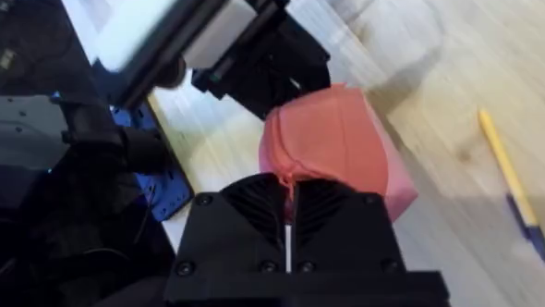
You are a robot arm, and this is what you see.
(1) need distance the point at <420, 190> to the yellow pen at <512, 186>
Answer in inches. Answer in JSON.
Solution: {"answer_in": 3}
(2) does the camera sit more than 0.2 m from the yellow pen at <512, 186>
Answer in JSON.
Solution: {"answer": true}
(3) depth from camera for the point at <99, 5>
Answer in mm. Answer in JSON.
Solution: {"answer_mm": 600}
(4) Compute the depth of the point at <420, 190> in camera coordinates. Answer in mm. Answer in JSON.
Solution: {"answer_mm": 341}
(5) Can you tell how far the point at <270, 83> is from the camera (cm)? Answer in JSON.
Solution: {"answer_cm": 26}
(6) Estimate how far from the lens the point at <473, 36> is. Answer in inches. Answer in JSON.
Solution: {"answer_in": 13}
